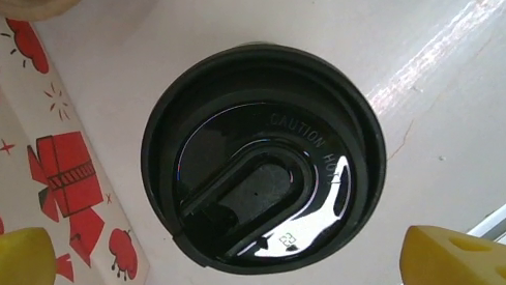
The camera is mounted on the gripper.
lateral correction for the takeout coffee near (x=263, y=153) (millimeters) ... right: 12
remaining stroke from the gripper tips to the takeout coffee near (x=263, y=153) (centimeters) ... 4
